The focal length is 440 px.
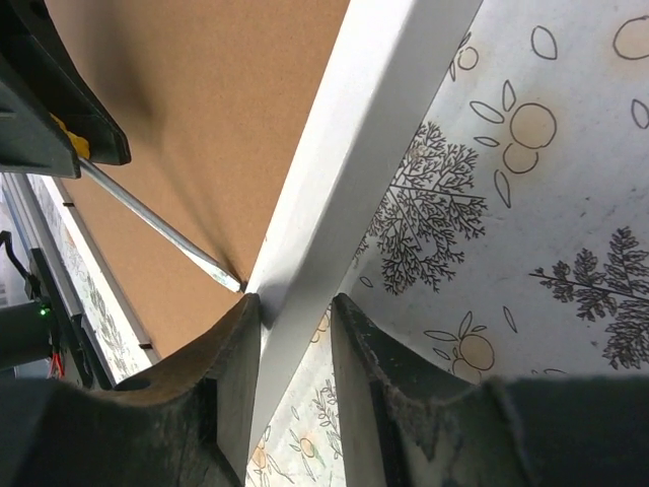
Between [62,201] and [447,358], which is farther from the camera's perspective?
[62,201]

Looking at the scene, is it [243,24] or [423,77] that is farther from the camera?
[243,24]

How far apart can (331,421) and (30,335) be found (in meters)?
0.390

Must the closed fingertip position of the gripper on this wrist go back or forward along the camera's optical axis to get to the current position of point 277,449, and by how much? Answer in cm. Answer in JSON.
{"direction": "forward", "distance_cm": 4.8}

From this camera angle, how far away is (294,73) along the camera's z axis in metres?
0.127

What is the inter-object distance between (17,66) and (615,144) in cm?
22.0

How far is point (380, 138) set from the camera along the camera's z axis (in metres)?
0.118

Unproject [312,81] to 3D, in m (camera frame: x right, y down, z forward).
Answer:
(-0.003, -0.045, 0.122)

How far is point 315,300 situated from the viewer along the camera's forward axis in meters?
0.151

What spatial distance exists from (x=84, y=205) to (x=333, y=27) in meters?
0.236

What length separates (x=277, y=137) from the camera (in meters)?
0.136

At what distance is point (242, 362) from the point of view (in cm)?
9.9

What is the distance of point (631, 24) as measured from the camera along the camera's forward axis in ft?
0.296

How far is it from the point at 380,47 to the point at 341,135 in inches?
0.89

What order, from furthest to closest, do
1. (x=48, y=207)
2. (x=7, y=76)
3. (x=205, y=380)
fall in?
(x=48, y=207), (x=7, y=76), (x=205, y=380)

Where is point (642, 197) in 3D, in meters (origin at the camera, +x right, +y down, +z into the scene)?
(0.064, -0.009, 0.092)

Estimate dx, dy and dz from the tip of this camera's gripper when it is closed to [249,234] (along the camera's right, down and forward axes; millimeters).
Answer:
(-17, -23, 6)

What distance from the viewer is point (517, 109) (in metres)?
0.107

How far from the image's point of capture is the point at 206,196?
171 mm

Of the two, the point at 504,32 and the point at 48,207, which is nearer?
the point at 504,32

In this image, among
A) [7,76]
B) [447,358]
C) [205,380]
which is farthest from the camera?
[7,76]

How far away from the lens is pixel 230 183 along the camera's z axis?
0.158 metres

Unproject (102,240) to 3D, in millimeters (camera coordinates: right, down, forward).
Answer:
(-140, -2, 267)

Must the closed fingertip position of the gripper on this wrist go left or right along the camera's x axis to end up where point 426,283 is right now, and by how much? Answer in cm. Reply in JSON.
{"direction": "right", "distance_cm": 4.0}

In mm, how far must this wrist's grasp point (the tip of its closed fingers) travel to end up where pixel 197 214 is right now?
61

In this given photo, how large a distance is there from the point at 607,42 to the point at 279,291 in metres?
0.104

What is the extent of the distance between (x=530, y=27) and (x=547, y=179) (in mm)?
35
